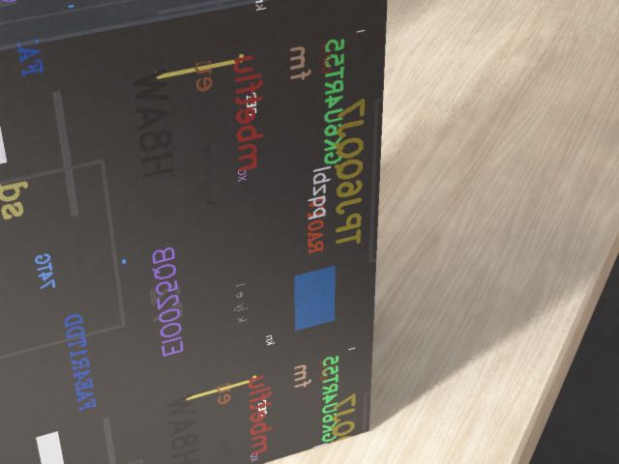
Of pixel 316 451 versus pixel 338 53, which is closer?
pixel 338 53

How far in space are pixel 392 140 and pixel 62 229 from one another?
0.309 m

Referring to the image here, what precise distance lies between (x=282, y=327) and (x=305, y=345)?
0.015 m

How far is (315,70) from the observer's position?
0.372 metres

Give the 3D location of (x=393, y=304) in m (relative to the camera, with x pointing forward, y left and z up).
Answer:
(0.546, -0.038, -0.033)

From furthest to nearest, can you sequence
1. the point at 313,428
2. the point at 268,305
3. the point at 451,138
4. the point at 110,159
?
the point at 451,138 > the point at 313,428 > the point at 268,305 > the point at 110,159

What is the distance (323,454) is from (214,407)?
58 millimetres

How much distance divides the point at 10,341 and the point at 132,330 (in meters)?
0.040

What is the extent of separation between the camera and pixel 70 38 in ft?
1.097

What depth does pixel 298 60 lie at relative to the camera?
36.7 cm

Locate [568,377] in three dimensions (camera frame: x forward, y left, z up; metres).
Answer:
(1.258, -0.270, -0.152)

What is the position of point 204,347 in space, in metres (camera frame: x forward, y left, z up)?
(0.423, 0.037, -0.040)

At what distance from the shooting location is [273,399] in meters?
0.452

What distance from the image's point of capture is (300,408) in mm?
460

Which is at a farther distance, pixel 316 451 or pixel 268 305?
pixel 316 451

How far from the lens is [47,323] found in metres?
0.390

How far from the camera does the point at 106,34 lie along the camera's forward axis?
33.8 centimetres

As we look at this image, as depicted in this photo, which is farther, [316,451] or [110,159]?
[316,451]

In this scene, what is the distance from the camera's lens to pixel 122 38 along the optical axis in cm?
34.0

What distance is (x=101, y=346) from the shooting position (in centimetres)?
40.4

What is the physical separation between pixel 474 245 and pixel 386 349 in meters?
0.086

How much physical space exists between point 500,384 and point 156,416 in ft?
0.504

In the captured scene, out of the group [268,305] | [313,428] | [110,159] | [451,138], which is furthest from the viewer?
[451,138]
